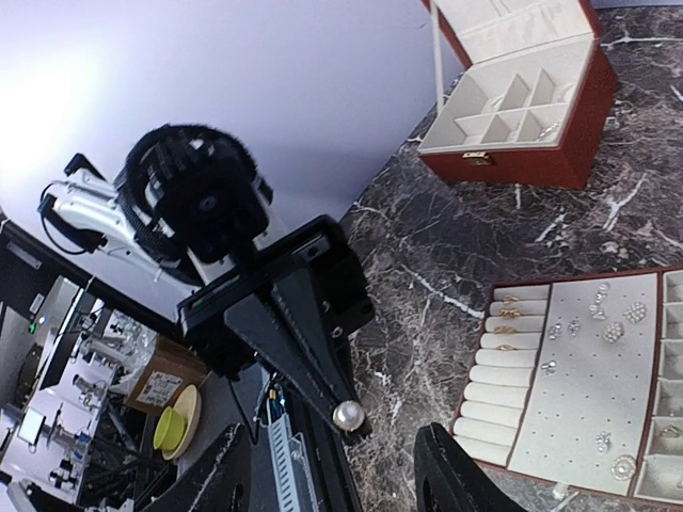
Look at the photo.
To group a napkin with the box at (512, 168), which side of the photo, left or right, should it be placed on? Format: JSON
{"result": "right"}

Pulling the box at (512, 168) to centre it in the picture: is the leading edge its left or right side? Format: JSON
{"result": "left"}

